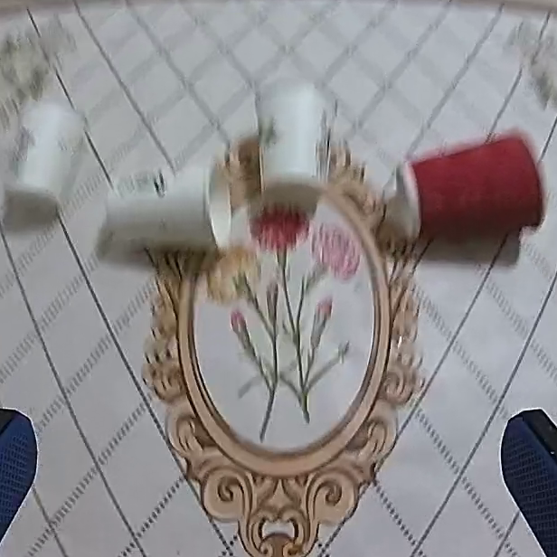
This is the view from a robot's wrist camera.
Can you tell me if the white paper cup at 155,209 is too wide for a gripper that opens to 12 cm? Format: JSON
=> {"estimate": false}
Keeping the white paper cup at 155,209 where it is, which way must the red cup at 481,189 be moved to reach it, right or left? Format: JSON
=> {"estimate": "left"}
